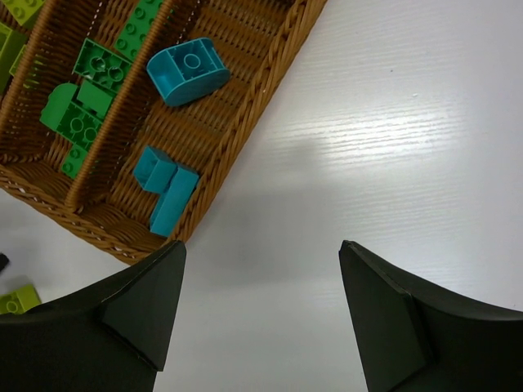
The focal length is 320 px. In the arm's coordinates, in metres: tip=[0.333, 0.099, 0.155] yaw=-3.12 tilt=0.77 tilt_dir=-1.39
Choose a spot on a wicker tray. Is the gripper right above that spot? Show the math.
Wicker tray: pixel (237, 122)
Where the gripper would land: (290, 205)
Gap right in the picture ≈ -0.035 m
Gap up in the picture ≈ 0.072 m
Picture right, in the arm's axes = (cos(yaw), sin(yaw)) = (cos(-3.12), sin(-3.12)) = (-1.000, -0.022)
Picture up, in the arm's axes = (-sin(yaw), cos(yaw)) = (0.022, -1.000)
Move = gap right × picture right + gap up × picture up = -0.035 × (-1.000, -0.022) + 0.072 × (0.022, -1.000) = (0.037, -0.071) m
New position = tip + move = (0.333, 0.099) + (0.037, -0.071) = (0.370, 0.028) m
Length of the move = √(0.037² + (-0.071)²) = 0.080 m
Lined up (within 0.02 m)? 0.080 ≥ 0.02, so no
